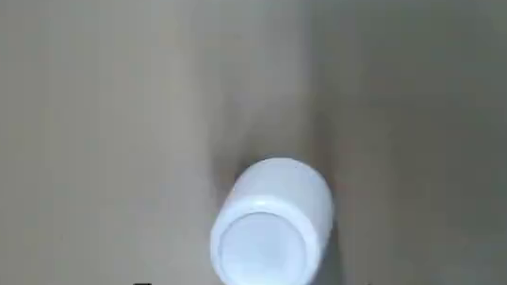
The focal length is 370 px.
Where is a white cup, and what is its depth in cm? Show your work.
Location: (270, 233)
Endpoints: (222, 206), (324, 254)
Span in the image = √((324 - 222)² + (254 - 206)²) = 113 px
Physical span ≈ 5.7 cm
Distance = focal length · physical span / span in the image = 370 · 5.7 / 113 = 18.7 cm
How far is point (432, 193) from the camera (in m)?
0.252
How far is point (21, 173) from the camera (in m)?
0.283
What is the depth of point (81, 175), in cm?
27.8
